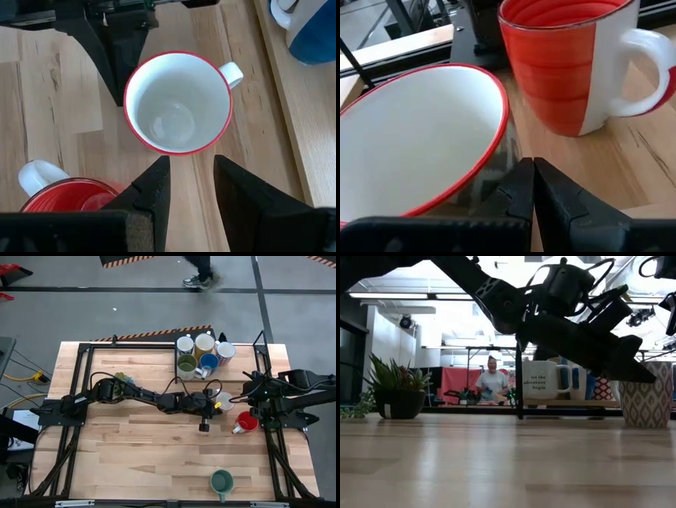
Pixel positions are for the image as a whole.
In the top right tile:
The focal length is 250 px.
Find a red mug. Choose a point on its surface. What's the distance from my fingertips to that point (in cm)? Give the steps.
Where the fingertips would meet: at (535, 169), depth ≈ 11.0 cm
Red mug: at (573, 62), depth ≈ 14.4 cm
Forward = object depth − fingertip depth = 14.4 − 11.0 = 3.4 cm
Right of the fingertips ≈ 2.5 cm
Down from the fingertips ≈ -5.6 cm
Total distance = √(forward² + right² + down²) = √(3.4² + 2.5² + (-5.6)²) = 7.0 cm
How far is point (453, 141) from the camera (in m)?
0.148
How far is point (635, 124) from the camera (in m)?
0.205
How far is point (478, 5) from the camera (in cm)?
26.1
